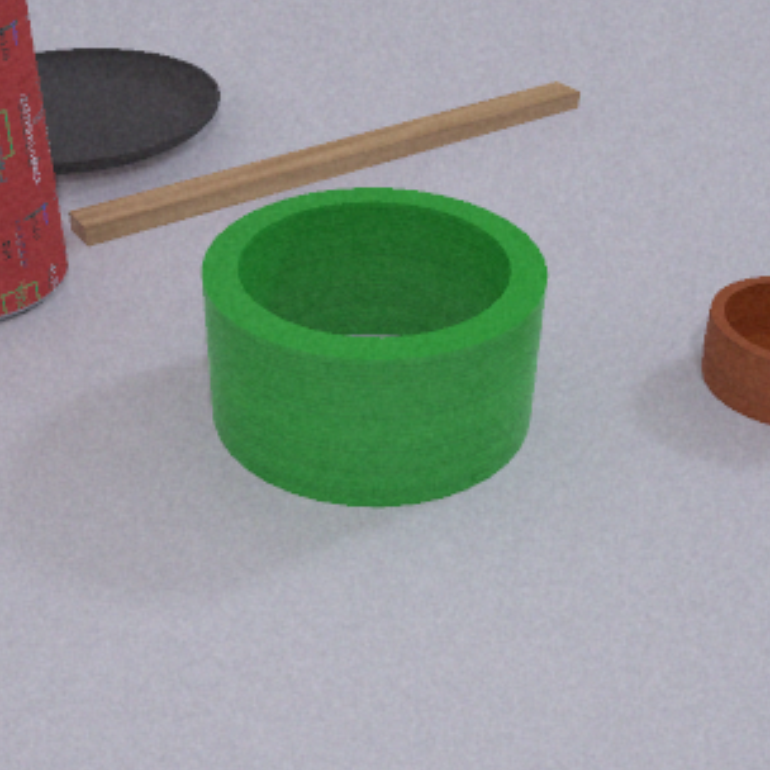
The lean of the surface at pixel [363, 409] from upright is 0 degrees.
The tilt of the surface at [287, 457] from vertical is 0 degrees.
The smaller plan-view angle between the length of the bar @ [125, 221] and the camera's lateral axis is 35 degrees.
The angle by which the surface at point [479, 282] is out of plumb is 0 degrees.
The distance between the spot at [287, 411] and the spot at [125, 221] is 16.4 cm.
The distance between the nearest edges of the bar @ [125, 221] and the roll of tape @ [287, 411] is 9.0 cm.
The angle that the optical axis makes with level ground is 35 degrees.
